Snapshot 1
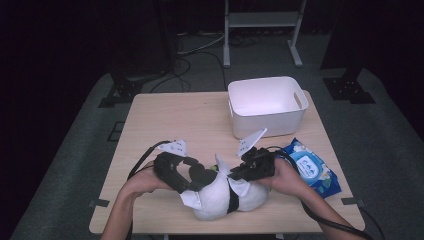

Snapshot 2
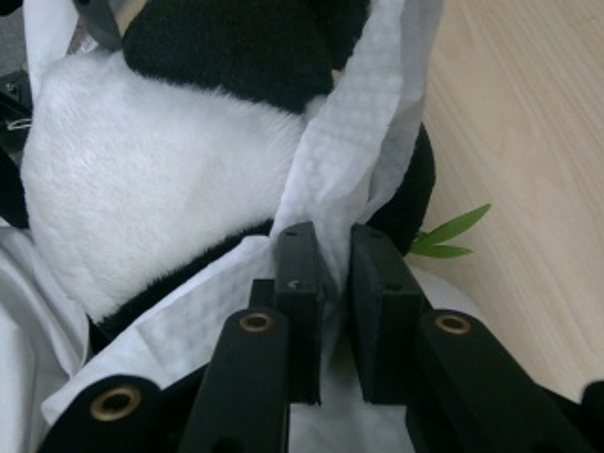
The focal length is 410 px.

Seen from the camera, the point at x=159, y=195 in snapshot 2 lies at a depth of 137mm.
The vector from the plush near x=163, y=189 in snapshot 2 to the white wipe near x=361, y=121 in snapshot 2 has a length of 72mm.
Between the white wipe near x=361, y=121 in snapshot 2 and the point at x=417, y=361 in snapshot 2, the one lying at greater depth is the white wipe near x=361, y=121 in snapshot 2.
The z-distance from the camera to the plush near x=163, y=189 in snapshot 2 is 136mm.
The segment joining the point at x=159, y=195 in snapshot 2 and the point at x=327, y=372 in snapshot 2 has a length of 84mm.
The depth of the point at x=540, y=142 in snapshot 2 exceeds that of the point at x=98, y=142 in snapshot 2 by 106mm.
